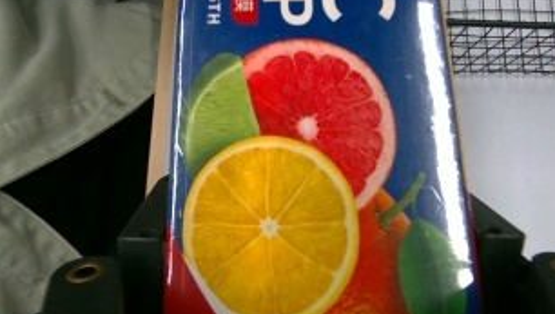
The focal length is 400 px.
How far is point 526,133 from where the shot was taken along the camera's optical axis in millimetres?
289

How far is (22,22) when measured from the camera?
0.328 m

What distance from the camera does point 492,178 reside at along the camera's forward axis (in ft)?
0.925

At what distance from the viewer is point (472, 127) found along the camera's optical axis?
289 mm

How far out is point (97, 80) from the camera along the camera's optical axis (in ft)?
1.110

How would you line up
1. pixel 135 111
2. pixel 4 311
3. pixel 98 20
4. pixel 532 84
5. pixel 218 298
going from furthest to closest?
pixel 98 20 → pixel 135 111 → pixel 532 84 → pixel 4 311 → pixel 218 298

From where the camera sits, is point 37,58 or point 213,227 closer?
point 213,227

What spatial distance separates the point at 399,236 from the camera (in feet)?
0.200

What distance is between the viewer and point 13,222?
0.272m

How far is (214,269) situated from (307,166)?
22 millimetres

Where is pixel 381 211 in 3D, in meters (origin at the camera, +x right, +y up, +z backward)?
(0.016, -0.008, -0.062)

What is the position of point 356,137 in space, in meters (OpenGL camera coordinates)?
(0.013, 0.003, -0.064)

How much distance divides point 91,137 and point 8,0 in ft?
0.475

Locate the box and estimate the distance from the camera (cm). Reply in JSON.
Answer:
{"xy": [309, 175], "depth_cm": 6.2}

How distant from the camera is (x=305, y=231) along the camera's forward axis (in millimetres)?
60

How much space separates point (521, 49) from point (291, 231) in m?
0.316

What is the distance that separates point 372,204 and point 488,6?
0.314 metres

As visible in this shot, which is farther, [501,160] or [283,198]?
[501,160]
